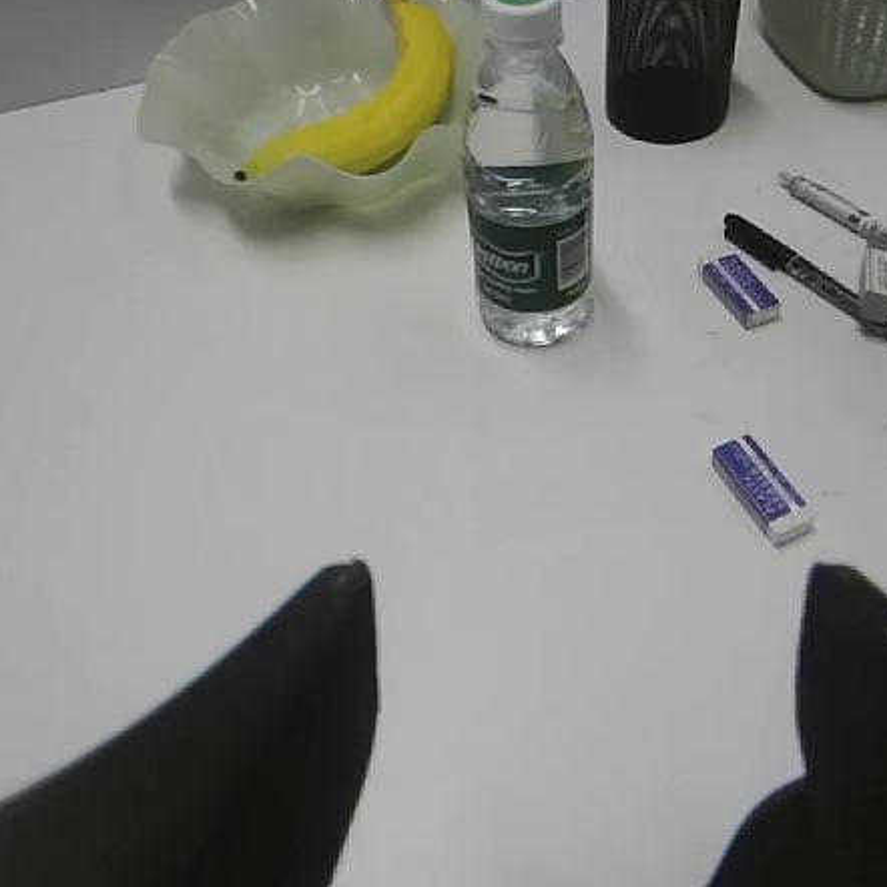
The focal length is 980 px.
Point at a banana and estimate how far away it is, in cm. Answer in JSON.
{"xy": [368, 135], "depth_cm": 56.5}
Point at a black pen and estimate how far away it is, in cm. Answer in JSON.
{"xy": [747, 235], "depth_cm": 53.4}
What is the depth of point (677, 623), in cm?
38.7
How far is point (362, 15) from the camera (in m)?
0.633
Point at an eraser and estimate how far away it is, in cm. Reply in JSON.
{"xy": [755, 480], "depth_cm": 42.0}
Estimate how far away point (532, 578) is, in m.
0.401
